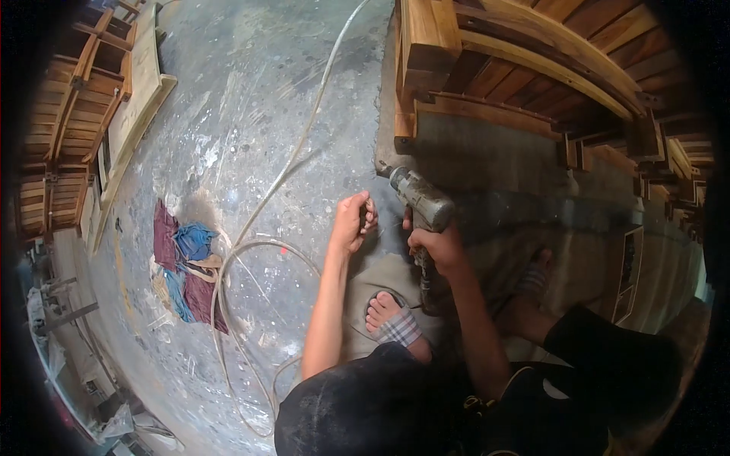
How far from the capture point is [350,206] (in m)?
0.411

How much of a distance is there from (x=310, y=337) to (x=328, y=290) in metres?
0.092

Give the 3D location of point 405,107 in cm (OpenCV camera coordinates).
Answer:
(8.0, -25.6, 43.5)

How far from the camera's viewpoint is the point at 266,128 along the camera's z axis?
0.500 meters

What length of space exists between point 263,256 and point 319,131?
1.097 feet

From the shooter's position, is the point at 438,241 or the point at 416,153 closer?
the point at 438,241

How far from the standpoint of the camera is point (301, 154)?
0.503m

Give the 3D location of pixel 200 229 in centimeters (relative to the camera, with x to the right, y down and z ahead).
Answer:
(-46.8, -0.1, 53.3)

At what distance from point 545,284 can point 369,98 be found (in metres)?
0.619

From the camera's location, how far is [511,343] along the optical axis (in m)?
0.494

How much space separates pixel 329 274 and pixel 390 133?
1.075 feet

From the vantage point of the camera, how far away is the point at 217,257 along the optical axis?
544mm

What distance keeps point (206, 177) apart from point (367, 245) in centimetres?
48.5

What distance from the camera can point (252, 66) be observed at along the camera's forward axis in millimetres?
481

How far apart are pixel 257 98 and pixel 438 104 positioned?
0.452 metres

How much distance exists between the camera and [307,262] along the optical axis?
0.538 m

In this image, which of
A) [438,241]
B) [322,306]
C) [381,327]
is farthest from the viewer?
[381,327]

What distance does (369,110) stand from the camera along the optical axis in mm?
484

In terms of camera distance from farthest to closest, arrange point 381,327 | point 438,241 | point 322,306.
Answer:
point 381,327, point 322,306, point 438,241

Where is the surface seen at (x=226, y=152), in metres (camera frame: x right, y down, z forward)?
(-0.375, -0.206, 0.514)

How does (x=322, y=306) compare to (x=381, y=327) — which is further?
(x=381, y=327)

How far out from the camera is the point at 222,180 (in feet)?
1.730
